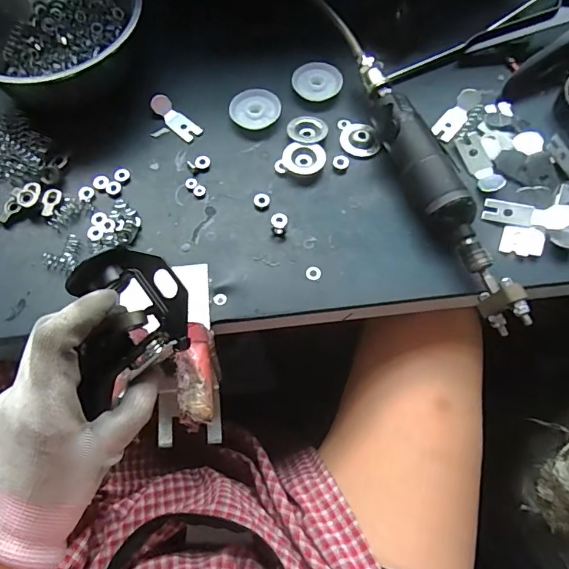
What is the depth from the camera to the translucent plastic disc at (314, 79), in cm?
45.4
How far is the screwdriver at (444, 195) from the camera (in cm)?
38.0
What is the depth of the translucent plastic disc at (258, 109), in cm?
44.5
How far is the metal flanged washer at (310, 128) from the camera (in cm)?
43.0
